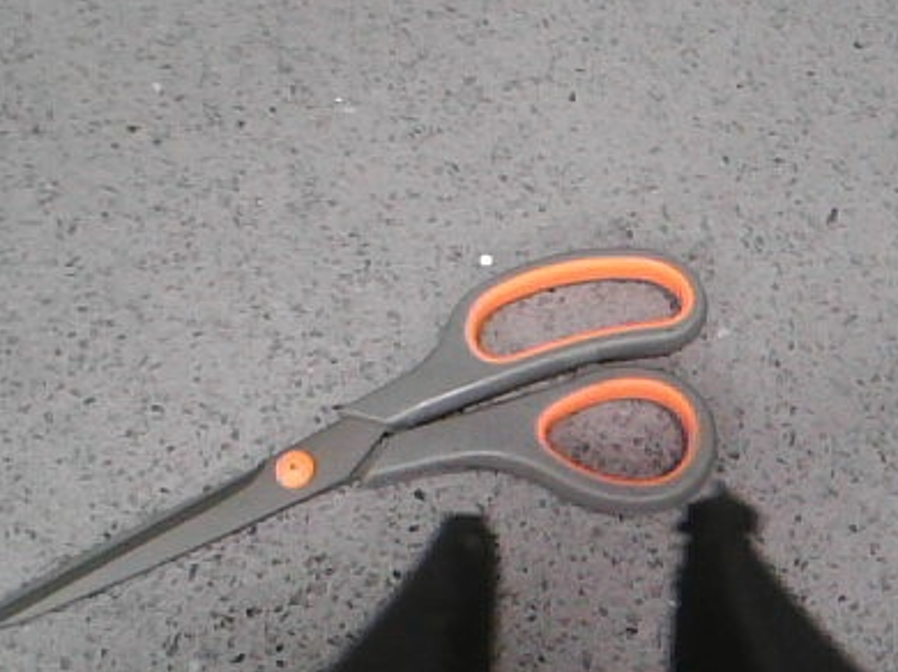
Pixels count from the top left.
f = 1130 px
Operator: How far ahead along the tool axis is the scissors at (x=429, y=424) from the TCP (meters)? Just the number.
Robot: 0.177
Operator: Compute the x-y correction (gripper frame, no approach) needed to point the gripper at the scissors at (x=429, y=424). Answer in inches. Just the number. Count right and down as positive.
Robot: (-1.6, 2.9)
